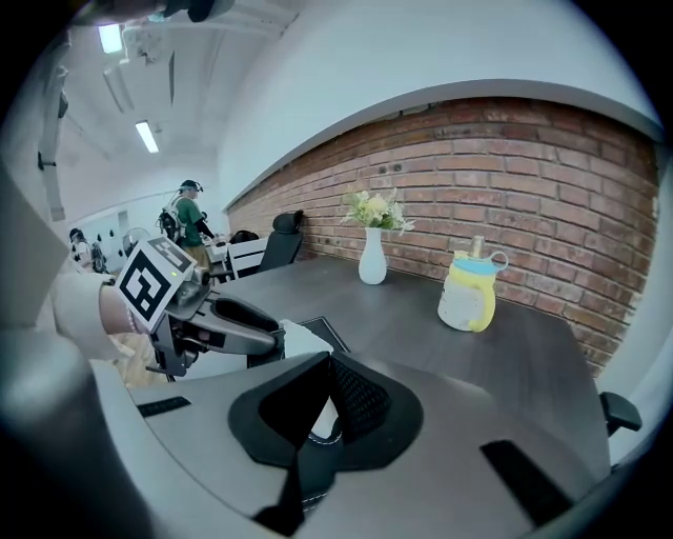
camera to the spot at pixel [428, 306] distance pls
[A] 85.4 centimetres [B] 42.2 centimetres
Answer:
B
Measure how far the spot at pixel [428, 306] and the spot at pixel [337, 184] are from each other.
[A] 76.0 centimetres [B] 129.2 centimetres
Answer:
A
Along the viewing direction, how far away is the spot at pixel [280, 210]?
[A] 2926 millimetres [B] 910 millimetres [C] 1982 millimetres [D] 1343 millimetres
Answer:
D
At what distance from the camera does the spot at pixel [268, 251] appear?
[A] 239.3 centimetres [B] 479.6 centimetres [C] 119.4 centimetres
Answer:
C
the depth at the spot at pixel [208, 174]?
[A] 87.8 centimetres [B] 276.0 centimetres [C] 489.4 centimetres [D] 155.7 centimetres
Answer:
B
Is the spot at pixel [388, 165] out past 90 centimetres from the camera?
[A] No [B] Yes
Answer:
A
